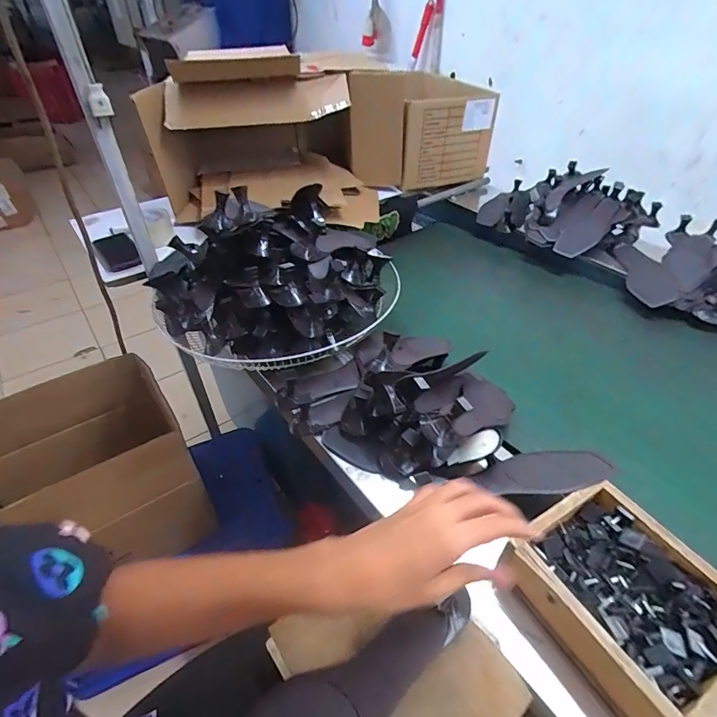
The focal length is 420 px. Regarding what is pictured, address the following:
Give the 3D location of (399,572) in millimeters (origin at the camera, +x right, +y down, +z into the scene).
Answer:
(29, 151, 295)

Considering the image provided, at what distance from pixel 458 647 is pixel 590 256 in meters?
0.861

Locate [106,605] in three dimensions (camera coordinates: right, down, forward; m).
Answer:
(-0.206, 0.202, 0.340)

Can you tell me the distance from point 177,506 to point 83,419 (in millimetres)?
300

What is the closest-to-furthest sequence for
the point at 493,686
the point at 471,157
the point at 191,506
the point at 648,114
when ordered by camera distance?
1. the point at 493,686
2. the point at 191,506
3. the point at 471,157
4. the point at 648,114

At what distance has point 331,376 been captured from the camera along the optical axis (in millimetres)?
669

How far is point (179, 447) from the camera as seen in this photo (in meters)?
0.789

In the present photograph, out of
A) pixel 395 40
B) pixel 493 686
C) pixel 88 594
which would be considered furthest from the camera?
pixel 395 40

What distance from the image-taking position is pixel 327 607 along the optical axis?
11.81 inches

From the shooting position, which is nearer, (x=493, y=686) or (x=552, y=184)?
(x=493, y=686)

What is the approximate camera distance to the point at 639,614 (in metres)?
0.392

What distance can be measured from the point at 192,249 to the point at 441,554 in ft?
1.944

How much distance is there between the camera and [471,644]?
0.368 meters

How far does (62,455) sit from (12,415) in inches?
5.12

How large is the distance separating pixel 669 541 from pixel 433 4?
96.53 inches

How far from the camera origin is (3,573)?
0.276 m

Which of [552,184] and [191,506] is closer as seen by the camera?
[191,506]

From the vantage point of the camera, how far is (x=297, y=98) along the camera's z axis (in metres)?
0.984

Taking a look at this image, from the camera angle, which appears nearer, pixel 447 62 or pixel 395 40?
pixel 447 62

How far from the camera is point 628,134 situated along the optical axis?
5.267 feet

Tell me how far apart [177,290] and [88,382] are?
15.69 inches

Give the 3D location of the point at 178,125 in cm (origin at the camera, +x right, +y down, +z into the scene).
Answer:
(-43.4, -56.1, 100.4)

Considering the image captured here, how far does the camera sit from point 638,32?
1503 mm
